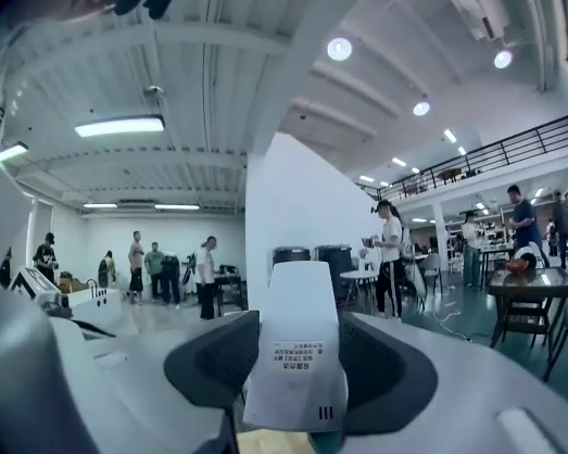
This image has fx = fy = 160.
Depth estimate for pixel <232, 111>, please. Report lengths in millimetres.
1694
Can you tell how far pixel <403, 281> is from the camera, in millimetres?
1563
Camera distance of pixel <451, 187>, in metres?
3.512
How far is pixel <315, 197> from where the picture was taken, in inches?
126.8
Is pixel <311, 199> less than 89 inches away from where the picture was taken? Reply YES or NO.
NO
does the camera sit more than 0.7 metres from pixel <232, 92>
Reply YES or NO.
YES
